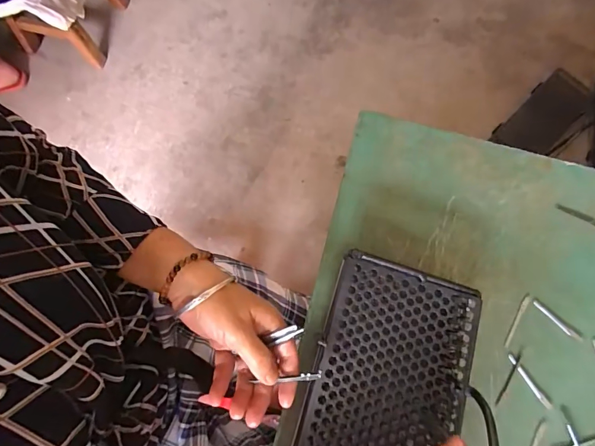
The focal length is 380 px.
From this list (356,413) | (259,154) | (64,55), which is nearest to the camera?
(356,413)

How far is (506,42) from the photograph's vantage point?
1.277m

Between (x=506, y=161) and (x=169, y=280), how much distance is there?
17.65 inches

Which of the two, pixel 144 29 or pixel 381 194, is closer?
pixel 381 194

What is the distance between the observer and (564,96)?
1.173 m

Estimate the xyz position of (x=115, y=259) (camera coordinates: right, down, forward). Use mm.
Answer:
(-162, 32, 348)

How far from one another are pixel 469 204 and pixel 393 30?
1.154 metres

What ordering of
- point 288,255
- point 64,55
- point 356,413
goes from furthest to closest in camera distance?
1. point 64,55
2. point 288,255
3. point 356,413

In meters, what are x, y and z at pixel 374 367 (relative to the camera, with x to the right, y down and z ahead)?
(0.076, 0.140, 0.376)

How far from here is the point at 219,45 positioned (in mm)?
1324

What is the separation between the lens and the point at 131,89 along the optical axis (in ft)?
4.223

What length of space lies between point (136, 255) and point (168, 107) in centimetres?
103.3

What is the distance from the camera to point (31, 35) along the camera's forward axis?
4.167ft

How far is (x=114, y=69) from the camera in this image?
1328 mm

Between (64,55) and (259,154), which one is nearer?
(259,154)

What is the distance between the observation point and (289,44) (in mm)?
1379

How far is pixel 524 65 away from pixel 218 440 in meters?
1.479

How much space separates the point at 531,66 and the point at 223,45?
1101 millimetres

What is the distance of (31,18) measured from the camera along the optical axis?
1.162 m

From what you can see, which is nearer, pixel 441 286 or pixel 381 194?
pixel 441 286

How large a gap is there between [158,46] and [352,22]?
0.723 meters

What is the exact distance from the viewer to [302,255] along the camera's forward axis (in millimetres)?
1087

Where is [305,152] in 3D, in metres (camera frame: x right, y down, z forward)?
(0.028, -0.228, 1.195)
